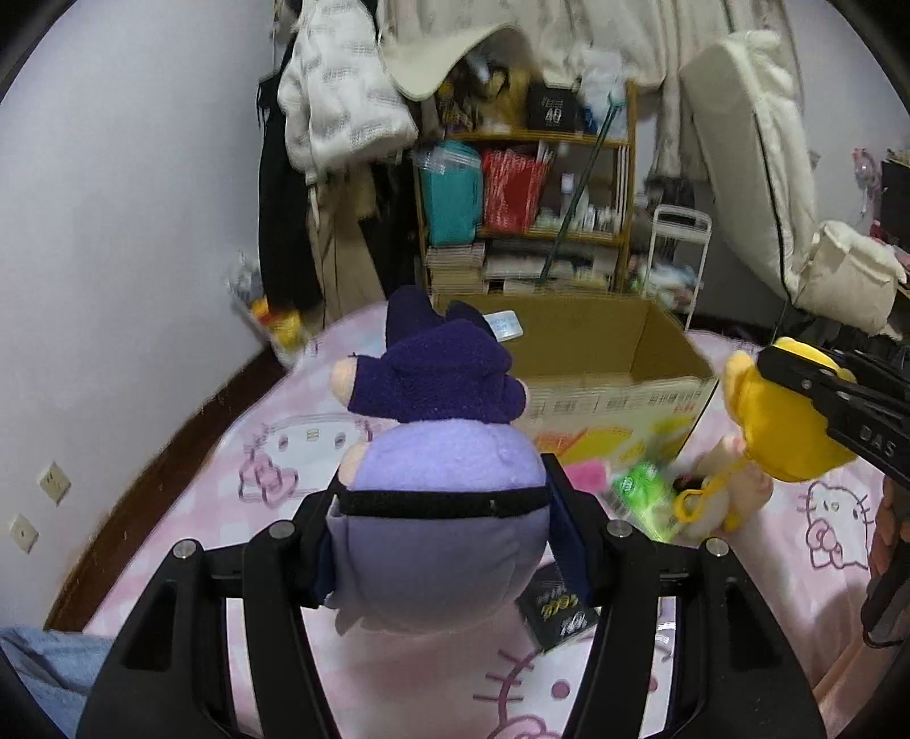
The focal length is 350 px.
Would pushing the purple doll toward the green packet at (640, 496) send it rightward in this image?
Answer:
yes
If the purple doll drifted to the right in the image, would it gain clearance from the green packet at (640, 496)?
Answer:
no
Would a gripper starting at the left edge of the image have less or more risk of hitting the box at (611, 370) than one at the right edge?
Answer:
less
